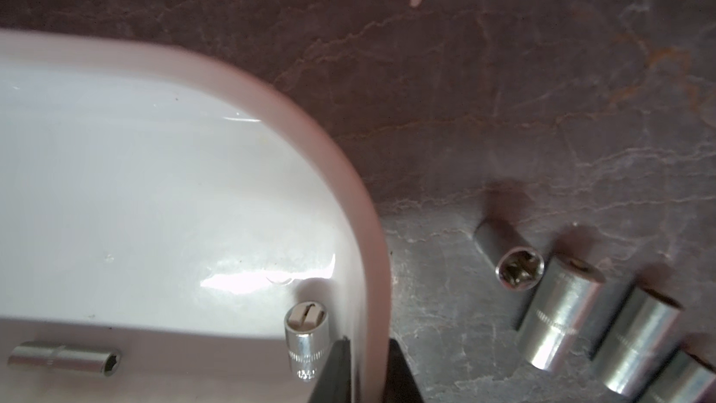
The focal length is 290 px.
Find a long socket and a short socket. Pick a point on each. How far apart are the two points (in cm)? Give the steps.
Long socket: pixel (66, 358), depth ≈ 14.0 cm
Short socket: pixel (306, 343), depth ≈ 12.5 cm
Gap in the image plane ≈ 11.9 cm
Depth gap = 14.0 - 12.5 = 1.5 cm
Total distance = √(gap in the image plane² + depth gap²) = √(11.9² + 1.5²) = 12.0 cm
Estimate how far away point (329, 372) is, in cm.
7.7
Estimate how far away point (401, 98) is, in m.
0.116
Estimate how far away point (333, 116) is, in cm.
11.8
